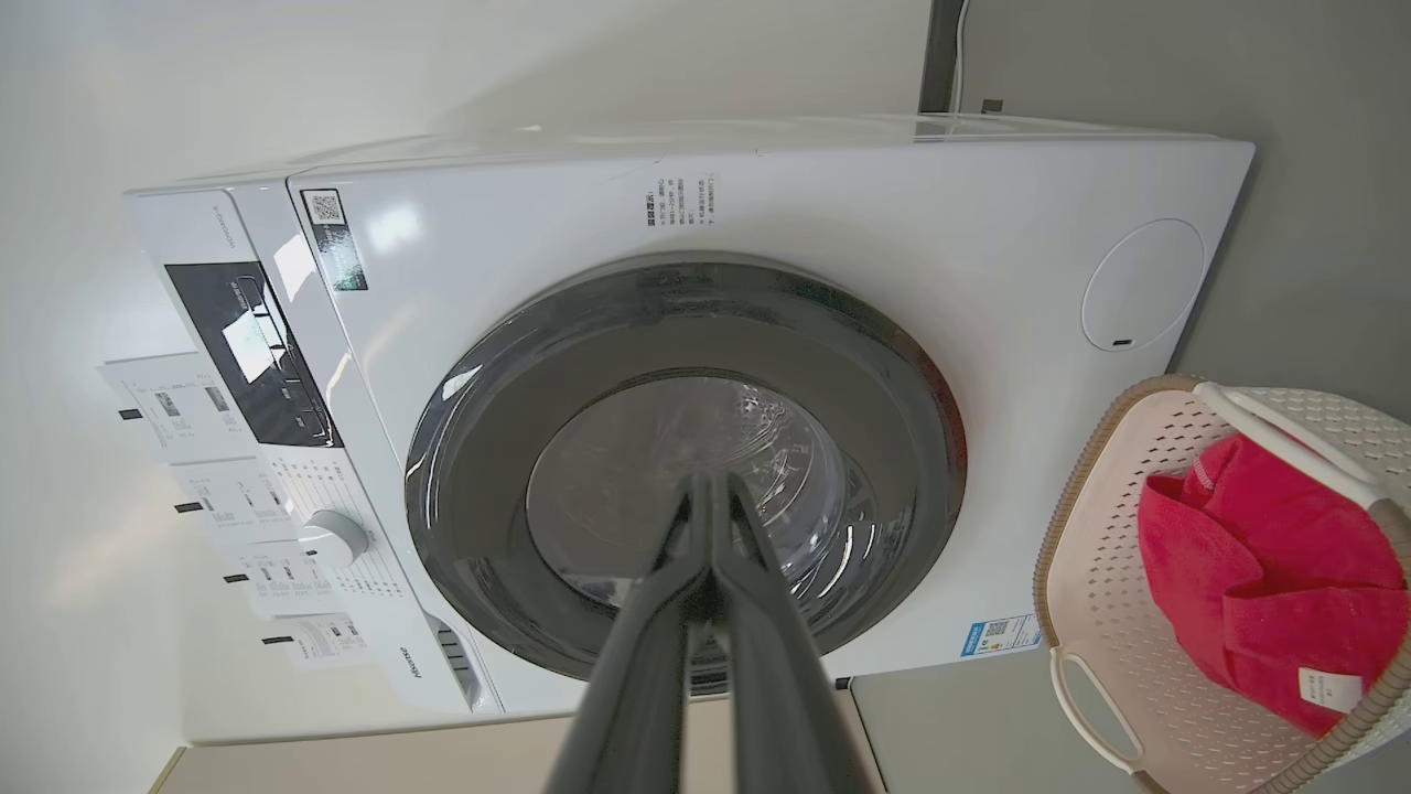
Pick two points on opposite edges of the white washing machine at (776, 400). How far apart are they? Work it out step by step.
Physical size ~ 79.3 cm
Edge pixels: (261, 441), (1162, 371)
Size in the image = sqrt((1162 - 261)**2 + (441 - 371)**2) = 904 px
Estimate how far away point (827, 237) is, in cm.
38.3
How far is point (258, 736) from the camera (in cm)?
151.1
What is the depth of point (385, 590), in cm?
54.2
